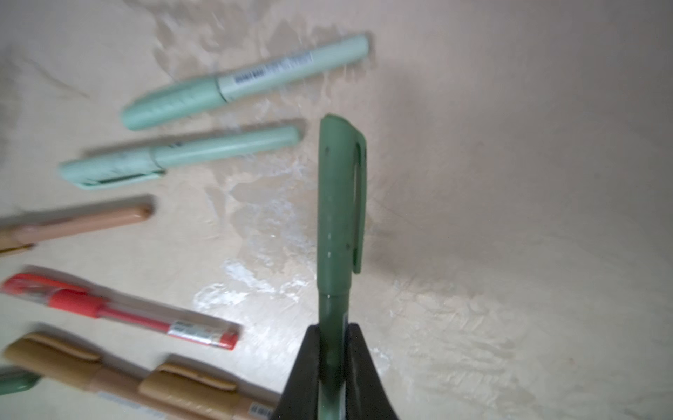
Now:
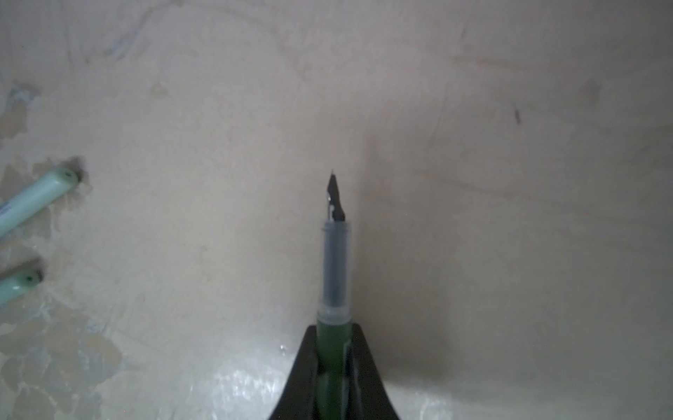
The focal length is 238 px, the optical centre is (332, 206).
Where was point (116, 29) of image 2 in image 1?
out of view
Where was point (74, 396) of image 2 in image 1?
[311, 250]
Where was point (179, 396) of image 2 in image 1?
[422, 264]
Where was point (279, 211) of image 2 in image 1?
[558, 127]
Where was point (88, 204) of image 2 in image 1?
[368, 79]
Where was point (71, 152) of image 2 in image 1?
[362, 25]
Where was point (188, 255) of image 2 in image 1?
[462, 147]
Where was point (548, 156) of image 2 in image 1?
out of view
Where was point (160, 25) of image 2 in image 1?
out of view
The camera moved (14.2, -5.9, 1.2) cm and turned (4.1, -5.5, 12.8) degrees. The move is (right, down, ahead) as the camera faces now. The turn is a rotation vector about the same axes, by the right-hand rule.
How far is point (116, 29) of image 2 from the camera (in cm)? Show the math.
Match in image 1: out of view, so can't triangulate
Estimated depth ≈ 11.6 cm
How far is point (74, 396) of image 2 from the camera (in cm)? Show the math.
Match in image 1: (311, 250)
Lens distortion: small, but non-square pixels can throw off triangulation
Estimated depth ≈ 12.3 cm
